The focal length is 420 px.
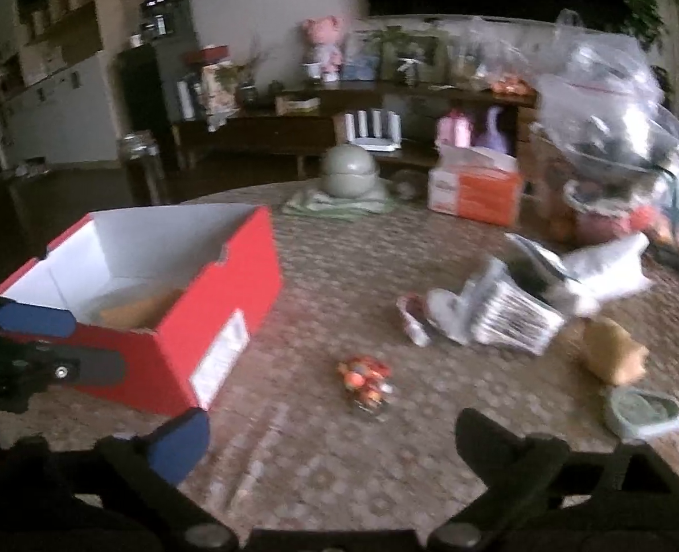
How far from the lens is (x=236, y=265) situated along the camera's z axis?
1.263ft

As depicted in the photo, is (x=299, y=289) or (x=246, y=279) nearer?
(x=246, y=279)

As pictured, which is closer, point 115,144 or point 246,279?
point 246,279

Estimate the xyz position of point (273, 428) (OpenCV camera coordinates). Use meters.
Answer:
(-0.054, 0.122, 0.325)

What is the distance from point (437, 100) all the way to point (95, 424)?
1984 millimetres

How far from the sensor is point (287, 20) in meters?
2.066

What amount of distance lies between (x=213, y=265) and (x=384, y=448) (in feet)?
0.663

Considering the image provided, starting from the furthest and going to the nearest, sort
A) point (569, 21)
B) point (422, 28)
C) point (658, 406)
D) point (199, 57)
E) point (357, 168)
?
point (199, 57), point (422, 28), point (569, 21), point (357, 168), point (658, 406)

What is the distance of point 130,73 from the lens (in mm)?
2369

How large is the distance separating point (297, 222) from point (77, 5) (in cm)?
331.3

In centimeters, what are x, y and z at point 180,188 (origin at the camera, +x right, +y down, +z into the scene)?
(-91.3, -52.1, 231.6)

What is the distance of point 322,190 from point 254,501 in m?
0.524

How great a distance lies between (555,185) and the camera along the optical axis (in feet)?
1.705

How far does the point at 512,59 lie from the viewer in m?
1.505

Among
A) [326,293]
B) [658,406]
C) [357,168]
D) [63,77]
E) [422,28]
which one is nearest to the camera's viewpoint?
[658,406]

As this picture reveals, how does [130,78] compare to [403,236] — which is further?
[130,78]

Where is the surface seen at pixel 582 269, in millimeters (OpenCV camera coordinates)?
(291, -14, 451)

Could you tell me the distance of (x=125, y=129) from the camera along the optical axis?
2777 mm

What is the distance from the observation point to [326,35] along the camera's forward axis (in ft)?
6.382

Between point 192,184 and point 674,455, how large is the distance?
8.054 feet

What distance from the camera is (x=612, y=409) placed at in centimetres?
28.2

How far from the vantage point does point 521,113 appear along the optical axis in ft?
4.846

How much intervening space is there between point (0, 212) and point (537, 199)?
13.030ft
